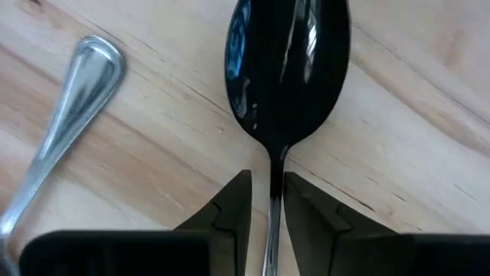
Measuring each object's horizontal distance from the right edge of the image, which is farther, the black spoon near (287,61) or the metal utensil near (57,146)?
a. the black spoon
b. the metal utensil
b. the metal utensil
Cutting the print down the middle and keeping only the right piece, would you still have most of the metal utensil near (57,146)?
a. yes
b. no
b. no
